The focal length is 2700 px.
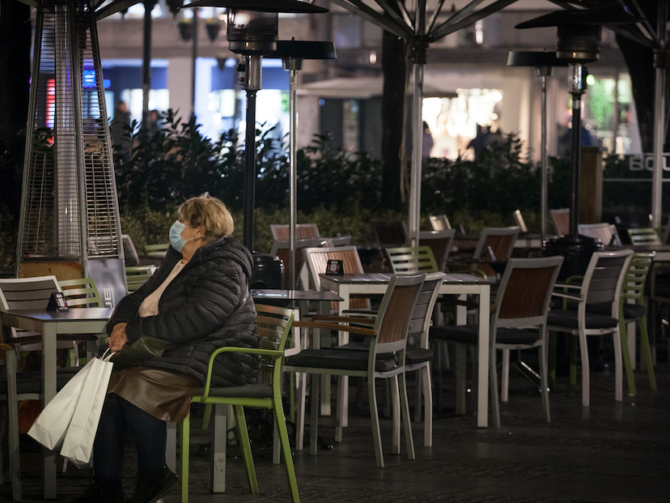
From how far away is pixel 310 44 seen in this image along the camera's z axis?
18572mm

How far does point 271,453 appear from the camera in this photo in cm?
1415

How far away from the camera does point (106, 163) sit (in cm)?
1700

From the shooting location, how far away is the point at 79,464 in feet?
38.5

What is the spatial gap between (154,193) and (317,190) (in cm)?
363

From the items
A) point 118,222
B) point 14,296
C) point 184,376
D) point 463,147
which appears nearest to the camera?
point 184,376

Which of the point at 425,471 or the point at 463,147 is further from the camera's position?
the point at 463,147

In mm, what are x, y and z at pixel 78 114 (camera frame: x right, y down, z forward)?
(-1567, -837, 16546)

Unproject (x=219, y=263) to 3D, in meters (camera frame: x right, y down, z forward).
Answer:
(-0.51, 0.05, 12.06)

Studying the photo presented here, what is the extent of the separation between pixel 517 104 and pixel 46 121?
47658 millimetres

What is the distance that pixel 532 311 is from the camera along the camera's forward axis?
16688mm

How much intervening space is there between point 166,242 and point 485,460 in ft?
41.4

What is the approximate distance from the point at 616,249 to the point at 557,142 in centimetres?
3329

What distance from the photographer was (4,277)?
19.7 m

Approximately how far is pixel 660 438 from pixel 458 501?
3566 millimetres

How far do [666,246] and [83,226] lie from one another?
24.1ft

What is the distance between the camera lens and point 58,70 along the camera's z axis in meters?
16.6

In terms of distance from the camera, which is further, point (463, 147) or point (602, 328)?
point (463, 147)

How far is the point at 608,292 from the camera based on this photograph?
1834 centimetres

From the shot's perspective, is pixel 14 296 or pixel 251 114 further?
pixel 251 114

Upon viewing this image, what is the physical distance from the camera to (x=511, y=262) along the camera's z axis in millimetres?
16155

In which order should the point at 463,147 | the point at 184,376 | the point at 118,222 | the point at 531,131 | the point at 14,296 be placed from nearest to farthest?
the point at 184,376 < the point at 14,296 < the point at 118,222 < the point at 531,131 < the point at 463,147

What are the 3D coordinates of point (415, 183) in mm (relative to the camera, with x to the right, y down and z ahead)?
(603, -509, 20263)
